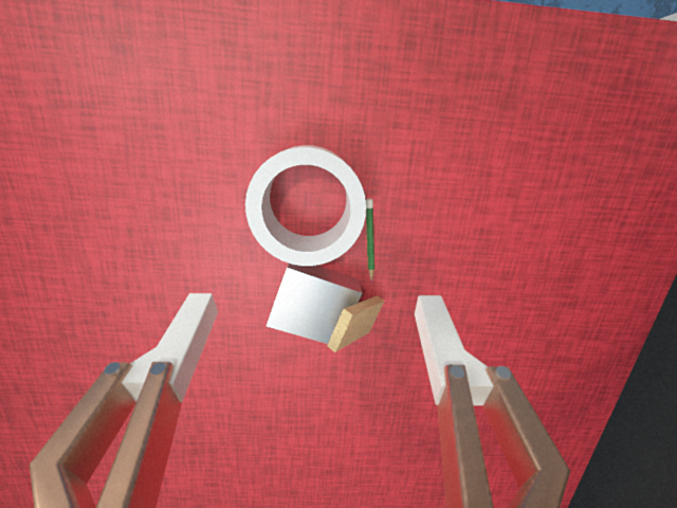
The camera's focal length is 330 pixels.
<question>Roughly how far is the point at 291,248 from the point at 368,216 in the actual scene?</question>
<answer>3.4 inches</answer>
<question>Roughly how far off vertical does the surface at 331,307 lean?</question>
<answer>90°</answer>
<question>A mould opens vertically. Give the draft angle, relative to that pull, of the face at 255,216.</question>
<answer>89°</answer>
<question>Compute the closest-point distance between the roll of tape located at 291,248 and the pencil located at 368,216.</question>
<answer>0.2 inches</answer>
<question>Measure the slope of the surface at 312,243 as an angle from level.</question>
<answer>90°</answer>
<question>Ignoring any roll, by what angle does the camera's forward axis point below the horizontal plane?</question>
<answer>69°</answer>
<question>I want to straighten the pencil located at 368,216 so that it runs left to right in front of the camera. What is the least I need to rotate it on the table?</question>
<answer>86°</answer>
